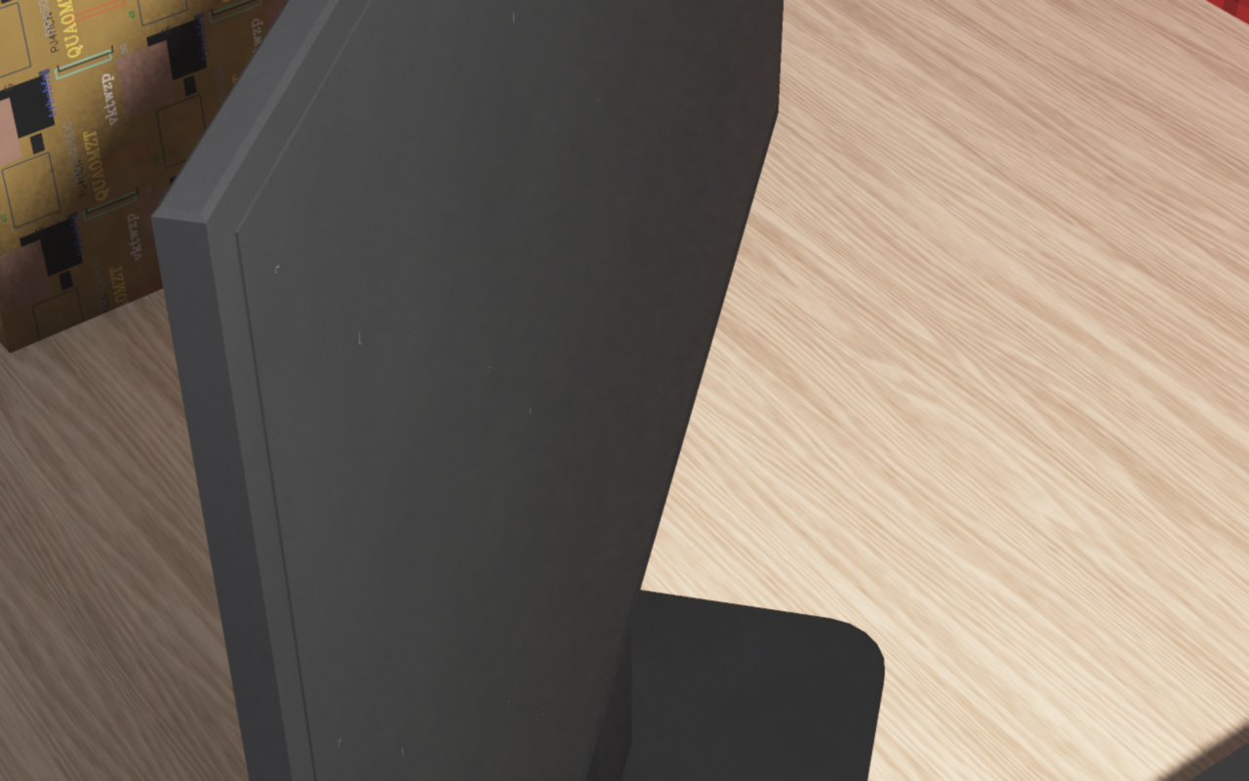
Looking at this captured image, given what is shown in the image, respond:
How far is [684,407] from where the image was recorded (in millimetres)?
808

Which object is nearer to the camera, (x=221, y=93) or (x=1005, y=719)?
(x=1005, y=719)

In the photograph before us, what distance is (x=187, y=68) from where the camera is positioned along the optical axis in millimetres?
1034

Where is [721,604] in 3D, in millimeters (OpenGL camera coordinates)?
(40, -87, -917)

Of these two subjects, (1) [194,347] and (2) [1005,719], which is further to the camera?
(2) [1005,719]

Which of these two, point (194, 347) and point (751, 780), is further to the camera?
point (751, 780)

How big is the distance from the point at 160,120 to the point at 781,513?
0.340 meters

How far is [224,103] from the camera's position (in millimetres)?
330

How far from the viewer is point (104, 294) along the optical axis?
3.520 feet

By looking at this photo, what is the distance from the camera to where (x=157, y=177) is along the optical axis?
3.464 ft

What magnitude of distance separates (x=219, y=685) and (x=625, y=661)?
18.2 centimetres

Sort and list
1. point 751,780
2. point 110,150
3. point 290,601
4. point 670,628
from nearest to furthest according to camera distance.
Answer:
point 290,601 → point 751,780 → point 670,628 → point 110,150

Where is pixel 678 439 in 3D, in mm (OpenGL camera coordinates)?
(19, -18, -804)

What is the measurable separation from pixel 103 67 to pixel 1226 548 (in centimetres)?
53.4

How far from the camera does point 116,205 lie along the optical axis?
1.050 meters

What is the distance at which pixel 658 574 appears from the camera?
3.098 feet

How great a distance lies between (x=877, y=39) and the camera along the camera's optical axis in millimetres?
1265

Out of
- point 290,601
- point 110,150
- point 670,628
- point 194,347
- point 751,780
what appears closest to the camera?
point 194,347

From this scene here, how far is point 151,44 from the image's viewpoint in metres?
1.014

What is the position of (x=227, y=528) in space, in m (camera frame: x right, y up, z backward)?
(-0.061, -0.021, -0.348)

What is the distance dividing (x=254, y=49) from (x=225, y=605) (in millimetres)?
727

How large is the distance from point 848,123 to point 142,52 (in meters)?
0.385

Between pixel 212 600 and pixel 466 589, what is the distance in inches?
18.08
